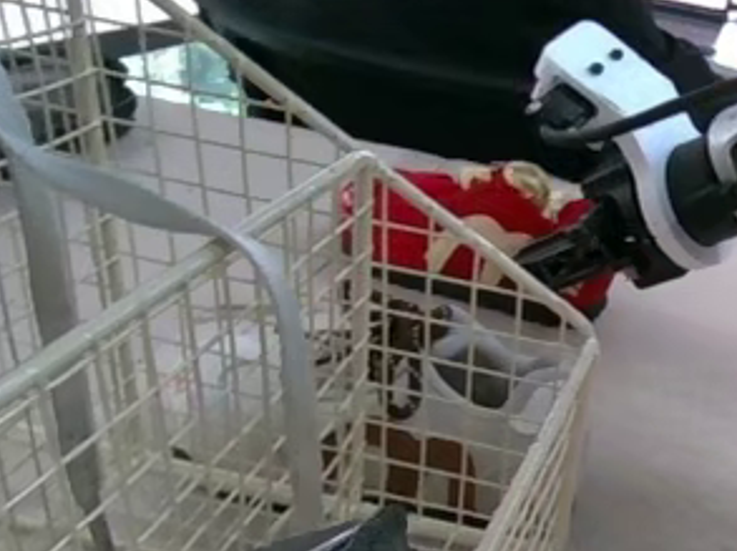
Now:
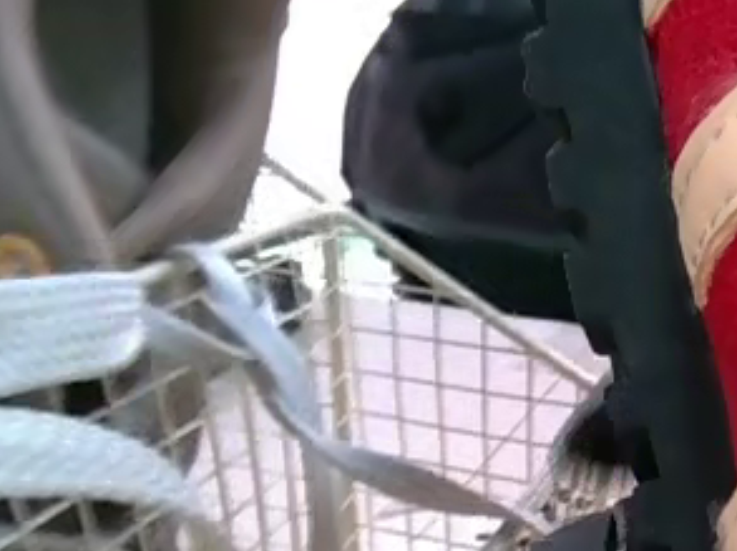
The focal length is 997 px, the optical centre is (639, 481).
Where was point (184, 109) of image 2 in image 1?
out of view
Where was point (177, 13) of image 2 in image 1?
out of view
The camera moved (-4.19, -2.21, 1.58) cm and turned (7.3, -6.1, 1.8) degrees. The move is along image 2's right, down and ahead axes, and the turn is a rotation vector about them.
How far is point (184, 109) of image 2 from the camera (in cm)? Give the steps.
Match in image 1: out of view, so can't triangulate
Depth: about 19.1 cm
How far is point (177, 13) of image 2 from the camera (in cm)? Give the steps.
Match in image 1: out of view, so can't triangulate
Depth: about 18.3 cm
